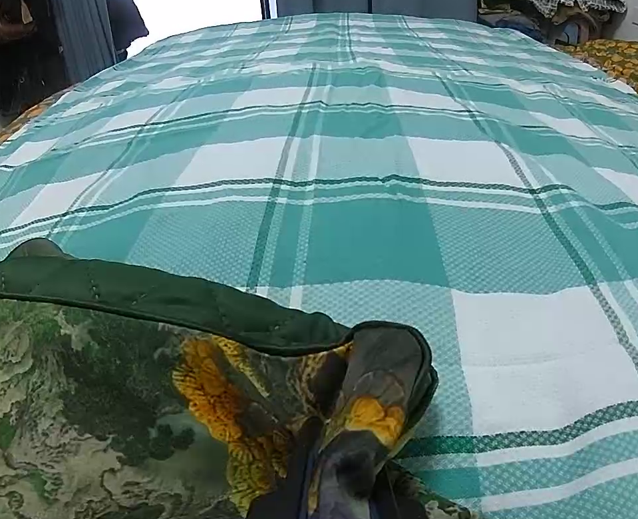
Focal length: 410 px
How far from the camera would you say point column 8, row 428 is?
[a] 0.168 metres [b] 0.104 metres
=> b
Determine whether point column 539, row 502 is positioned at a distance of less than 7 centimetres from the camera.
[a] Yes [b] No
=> b
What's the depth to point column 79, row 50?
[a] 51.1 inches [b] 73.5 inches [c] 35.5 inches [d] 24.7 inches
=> b
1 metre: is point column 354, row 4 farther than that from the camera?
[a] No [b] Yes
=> b
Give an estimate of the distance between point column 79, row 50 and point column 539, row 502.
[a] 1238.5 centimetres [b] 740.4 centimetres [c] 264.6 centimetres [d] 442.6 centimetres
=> c
